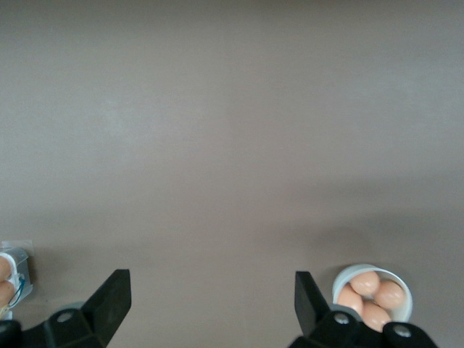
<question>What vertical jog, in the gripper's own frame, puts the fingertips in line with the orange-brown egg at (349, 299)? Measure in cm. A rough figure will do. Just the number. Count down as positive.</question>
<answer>17</answer>
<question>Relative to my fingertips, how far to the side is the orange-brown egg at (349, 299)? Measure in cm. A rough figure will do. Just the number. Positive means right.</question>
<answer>20</answer>
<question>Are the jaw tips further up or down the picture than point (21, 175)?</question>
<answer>down</answer>
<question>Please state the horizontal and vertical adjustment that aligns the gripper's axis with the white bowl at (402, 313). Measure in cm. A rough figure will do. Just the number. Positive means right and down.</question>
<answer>(28, 19)</answer>
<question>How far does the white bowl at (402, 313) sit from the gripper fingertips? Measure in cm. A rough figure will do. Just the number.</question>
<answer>43</answer>
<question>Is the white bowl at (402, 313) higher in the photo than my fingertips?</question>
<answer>no</answer>
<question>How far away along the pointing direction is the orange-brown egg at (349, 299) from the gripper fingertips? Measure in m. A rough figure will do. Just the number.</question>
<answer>0.26</answer>
